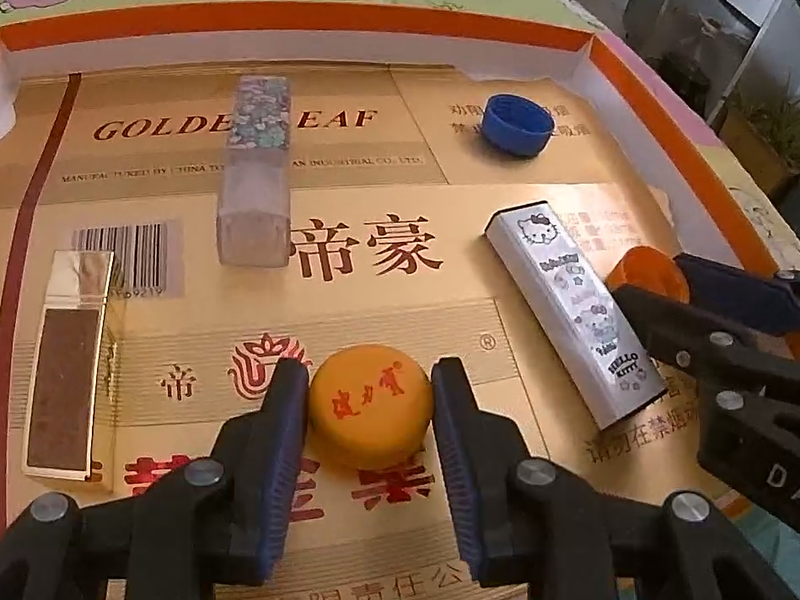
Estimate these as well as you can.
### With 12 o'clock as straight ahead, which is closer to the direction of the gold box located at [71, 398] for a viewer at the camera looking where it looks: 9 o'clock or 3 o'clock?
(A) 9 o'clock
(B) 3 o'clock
A

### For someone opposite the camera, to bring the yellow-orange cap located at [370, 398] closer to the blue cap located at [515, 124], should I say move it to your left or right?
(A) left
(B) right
A

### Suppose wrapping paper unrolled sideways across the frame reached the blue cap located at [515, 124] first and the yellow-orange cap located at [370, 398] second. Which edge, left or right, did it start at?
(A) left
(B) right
B

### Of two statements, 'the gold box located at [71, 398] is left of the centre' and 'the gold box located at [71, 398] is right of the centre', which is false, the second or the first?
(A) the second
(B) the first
A

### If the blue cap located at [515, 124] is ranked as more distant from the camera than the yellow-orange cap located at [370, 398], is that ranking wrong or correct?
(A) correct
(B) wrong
A

